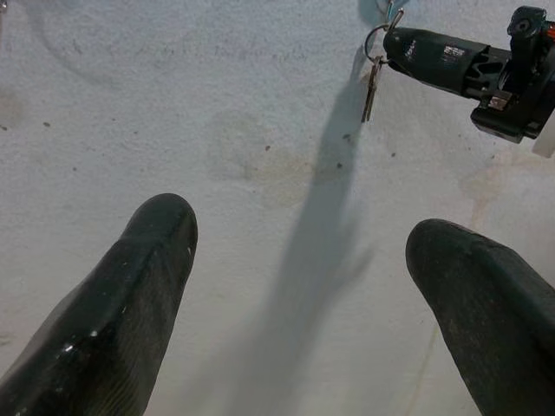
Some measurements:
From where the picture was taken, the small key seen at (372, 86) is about 27.7 centimetres away.
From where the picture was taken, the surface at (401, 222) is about 35.2 centimetres away.
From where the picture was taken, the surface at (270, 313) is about 36.3 centimetres away.
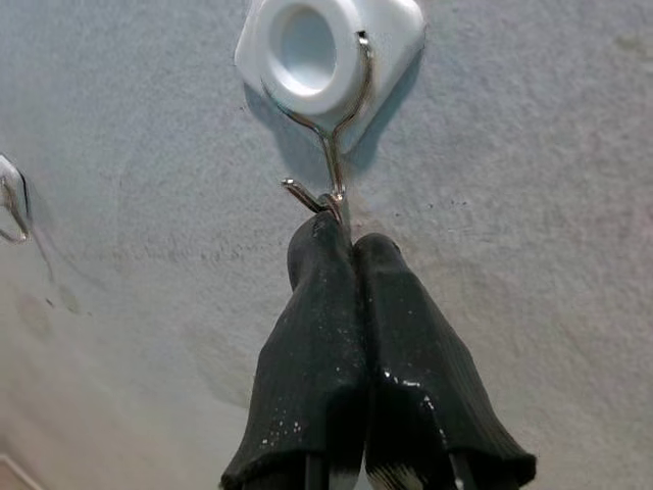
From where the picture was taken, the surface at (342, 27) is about 8.8 centimetres away.
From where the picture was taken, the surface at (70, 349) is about 32.4 centimetres away.
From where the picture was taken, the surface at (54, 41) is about 16.0 centimetres away.
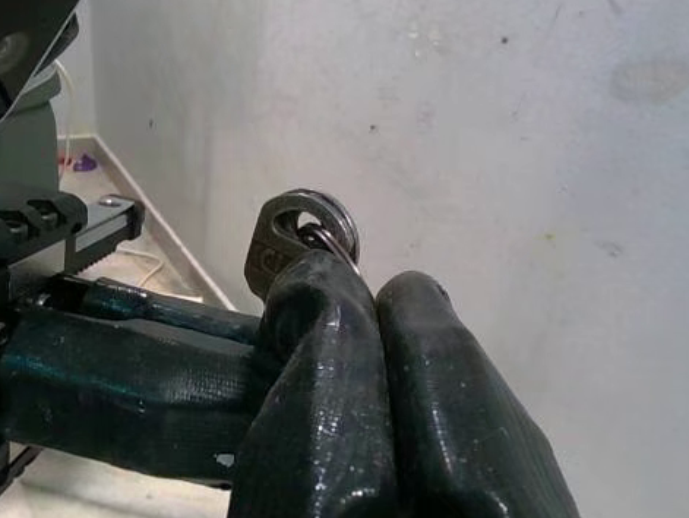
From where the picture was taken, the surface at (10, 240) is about 10.8 centimetres away.
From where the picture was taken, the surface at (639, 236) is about 58.4 centimetres away.
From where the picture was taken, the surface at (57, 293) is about 12.1 centimetres away.
